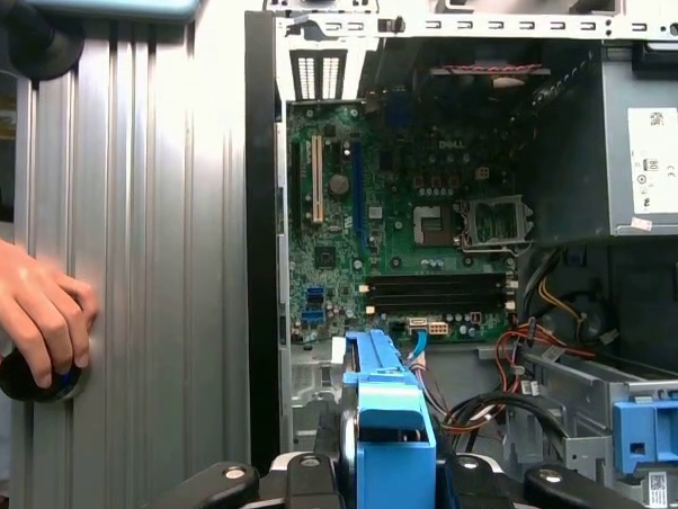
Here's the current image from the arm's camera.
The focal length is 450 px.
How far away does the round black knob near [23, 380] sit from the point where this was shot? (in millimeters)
401mm

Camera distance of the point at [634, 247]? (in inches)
16.9in

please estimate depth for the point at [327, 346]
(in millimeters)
449mm

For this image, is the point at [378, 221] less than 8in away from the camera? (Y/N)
N

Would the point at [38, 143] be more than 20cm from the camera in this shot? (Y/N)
Y

